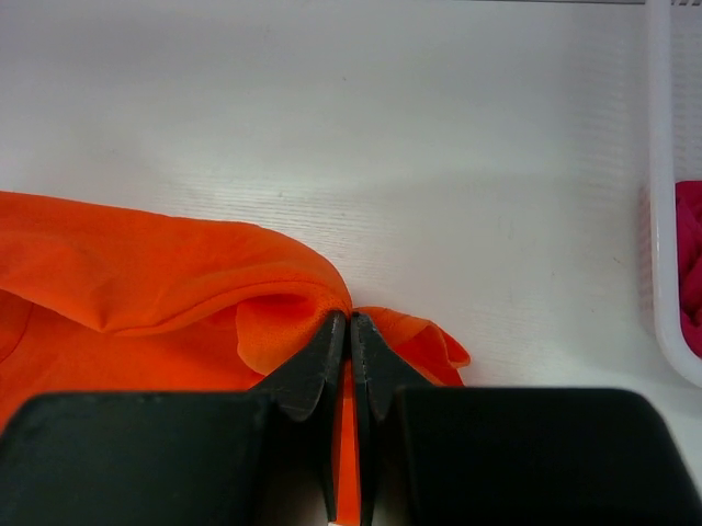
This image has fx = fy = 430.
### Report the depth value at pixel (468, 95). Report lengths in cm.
40.1 cm

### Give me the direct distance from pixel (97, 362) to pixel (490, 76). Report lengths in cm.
40.9 cm

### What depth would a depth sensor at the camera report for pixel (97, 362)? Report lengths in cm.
30.6 cm

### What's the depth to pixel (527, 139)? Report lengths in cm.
38.5 cm

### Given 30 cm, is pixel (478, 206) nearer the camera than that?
no

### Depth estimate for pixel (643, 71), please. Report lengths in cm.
37.8 cm

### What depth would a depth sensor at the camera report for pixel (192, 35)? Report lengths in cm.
46.2 cm

